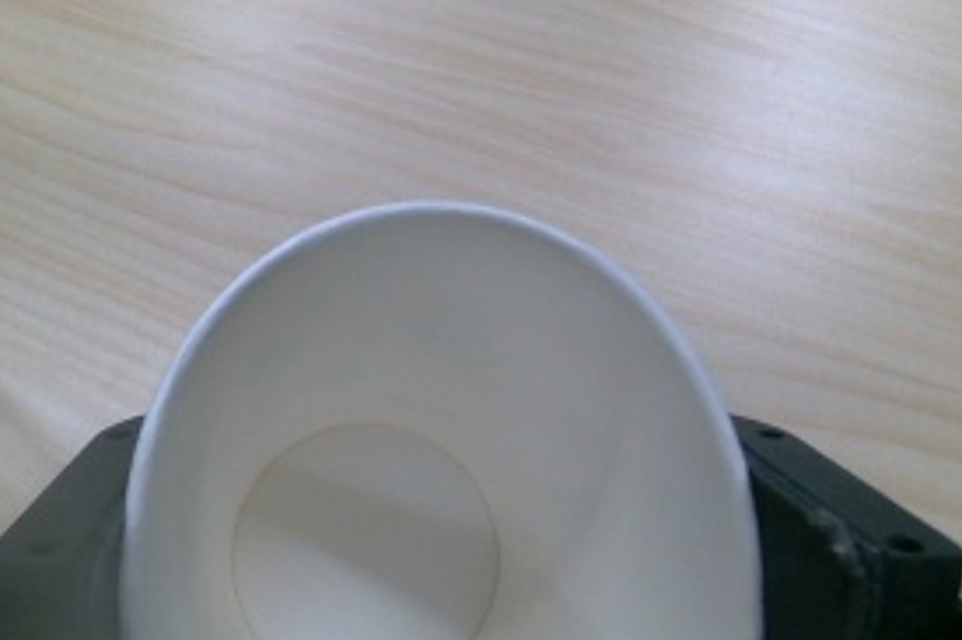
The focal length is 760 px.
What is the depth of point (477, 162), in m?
0.218
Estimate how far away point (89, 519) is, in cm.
7.3
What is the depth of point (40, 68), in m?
0.237
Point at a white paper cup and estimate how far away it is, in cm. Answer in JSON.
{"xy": [446, 592], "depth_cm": 13.9}
